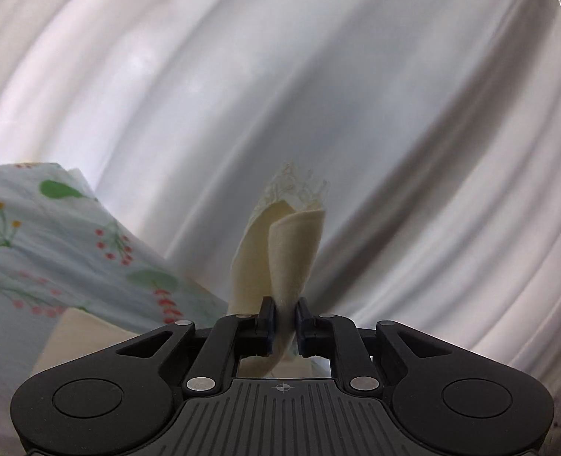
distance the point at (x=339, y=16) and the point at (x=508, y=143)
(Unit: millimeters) roughly 375 mm
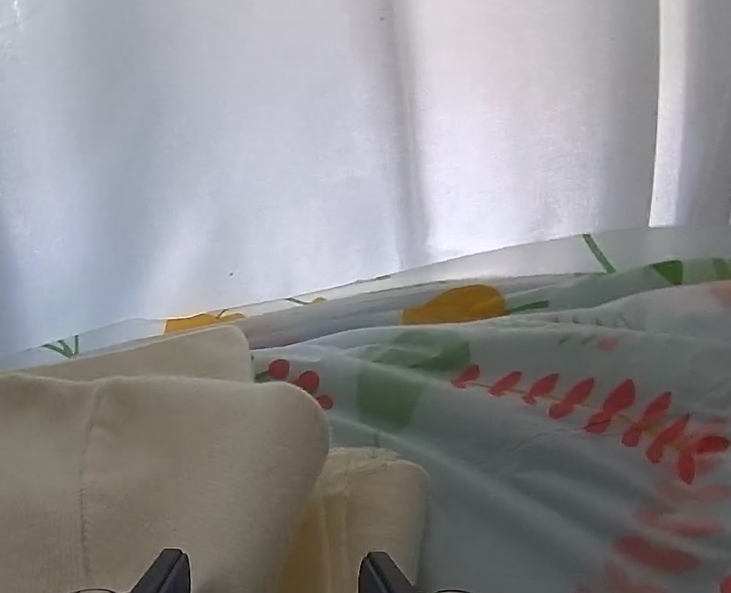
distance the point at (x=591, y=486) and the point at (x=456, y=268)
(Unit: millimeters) roughly 207 mm
